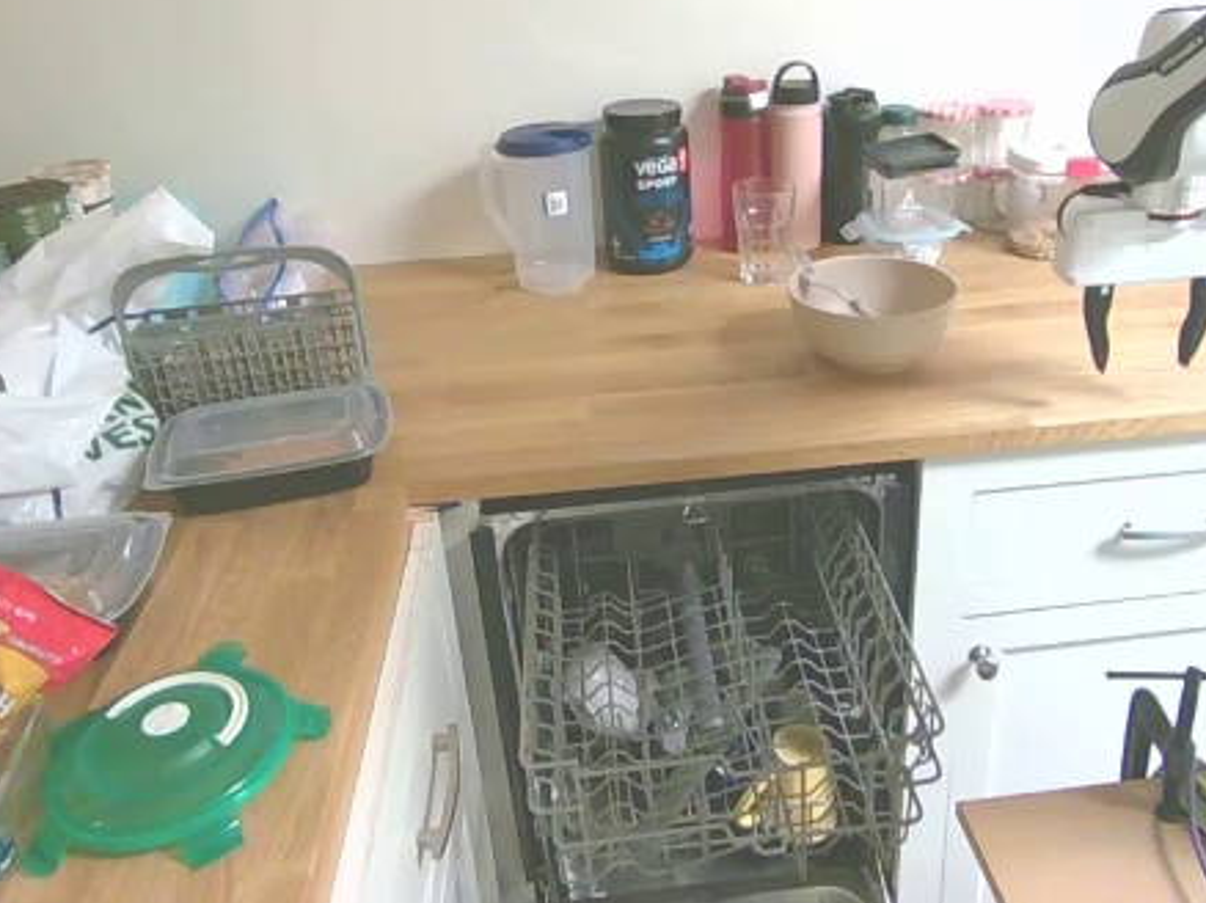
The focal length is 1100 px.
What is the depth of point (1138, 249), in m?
1.033
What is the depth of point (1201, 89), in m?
0.811
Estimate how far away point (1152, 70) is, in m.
0.854
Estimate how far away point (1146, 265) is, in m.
1.040
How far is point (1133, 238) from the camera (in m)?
1.031
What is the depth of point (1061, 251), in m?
1.040
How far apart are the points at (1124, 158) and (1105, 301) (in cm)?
21.4
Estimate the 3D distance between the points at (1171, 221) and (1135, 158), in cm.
16.8
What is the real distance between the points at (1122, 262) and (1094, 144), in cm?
17.1
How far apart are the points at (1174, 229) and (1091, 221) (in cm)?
8.4
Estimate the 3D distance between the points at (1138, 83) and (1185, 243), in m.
0.236
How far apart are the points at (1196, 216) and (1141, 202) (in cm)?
5.7
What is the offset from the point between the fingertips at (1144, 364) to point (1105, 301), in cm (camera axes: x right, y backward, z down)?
-5.6, 4.1, -6.3
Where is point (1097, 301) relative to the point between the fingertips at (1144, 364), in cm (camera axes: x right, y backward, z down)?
-6.4, 4.2, -6.3
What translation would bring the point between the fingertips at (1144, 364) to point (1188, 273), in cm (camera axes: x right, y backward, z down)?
1.8, 5.2, -8.9
